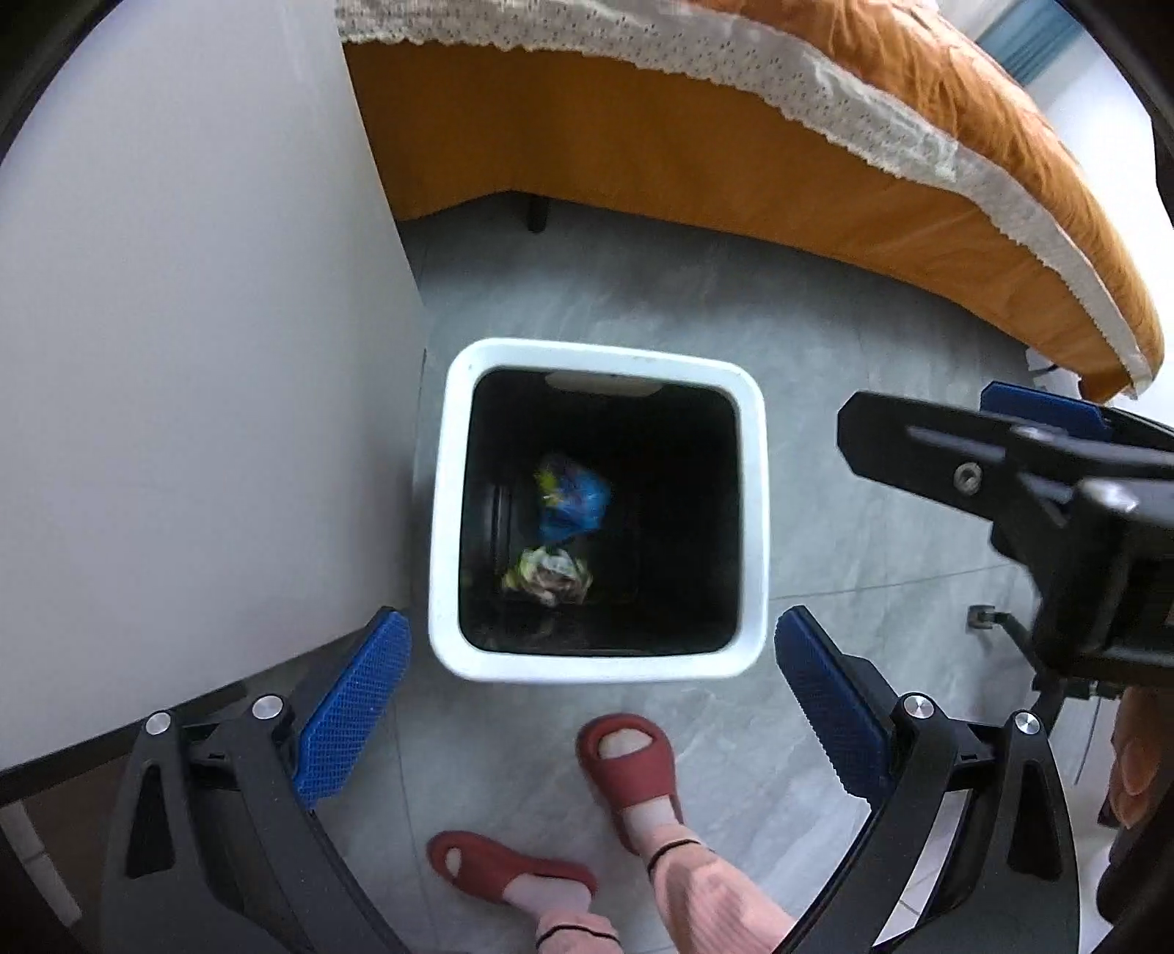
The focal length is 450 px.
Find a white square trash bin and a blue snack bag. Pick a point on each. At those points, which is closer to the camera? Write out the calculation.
White square trash bin: at (450, 514), depth ≈ 25.5 cm
Blue snack bag: at (573, 503), depth ≈ 45.6 cm
Comparison: 25.5 < 45.6
Answer: white square trash bin
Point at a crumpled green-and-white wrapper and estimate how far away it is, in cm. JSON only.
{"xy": [547, 573], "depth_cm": 47.0}
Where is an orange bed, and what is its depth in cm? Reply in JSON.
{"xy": [808, 147], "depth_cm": 33.5}
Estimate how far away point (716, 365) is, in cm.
29.0
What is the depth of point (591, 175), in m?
0.436
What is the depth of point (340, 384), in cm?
25.9
